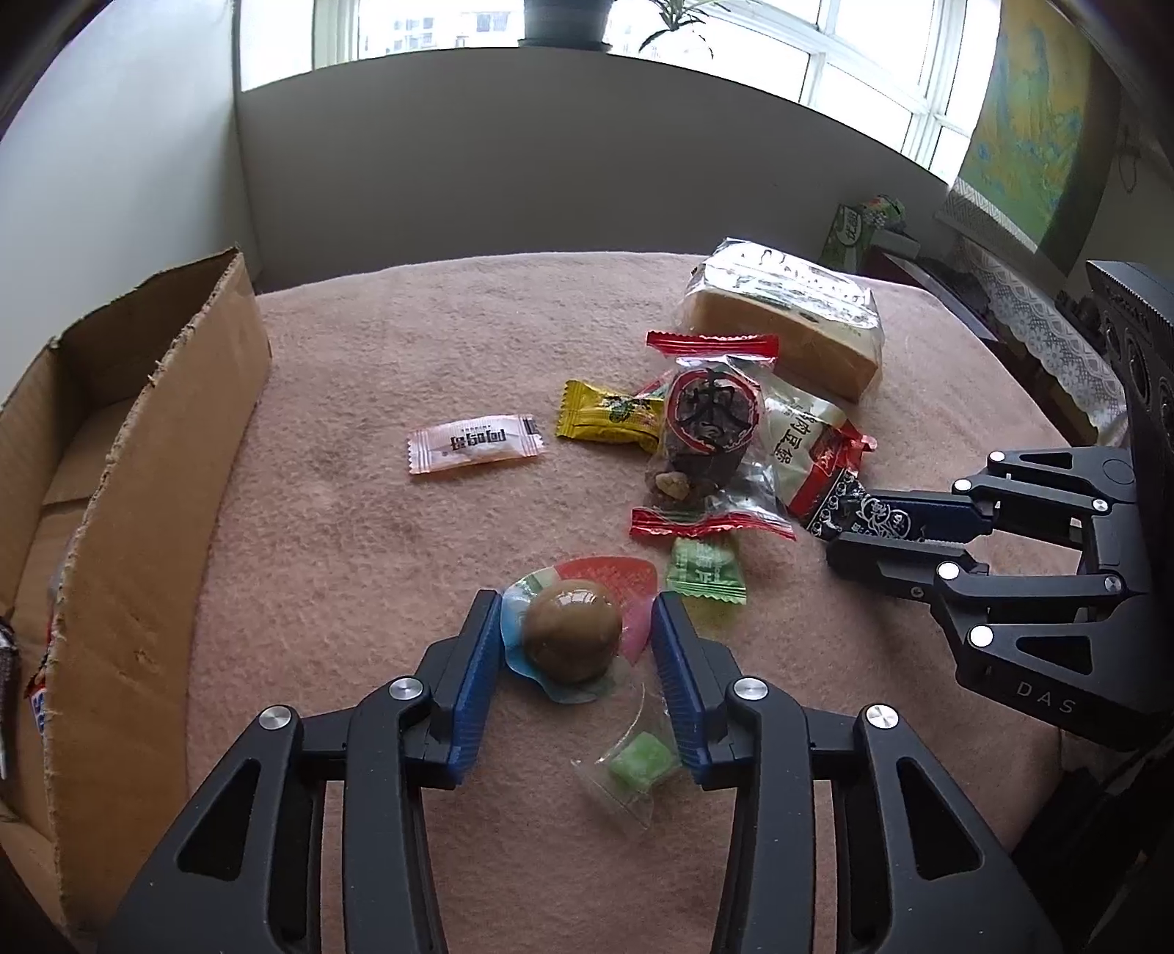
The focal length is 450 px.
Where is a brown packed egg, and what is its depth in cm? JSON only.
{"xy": [572, 624], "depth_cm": 10.5}
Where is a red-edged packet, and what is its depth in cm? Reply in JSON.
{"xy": [711, 475], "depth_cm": 14.8}
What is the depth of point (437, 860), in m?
0.08
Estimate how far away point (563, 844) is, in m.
0.08
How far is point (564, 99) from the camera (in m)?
0.49
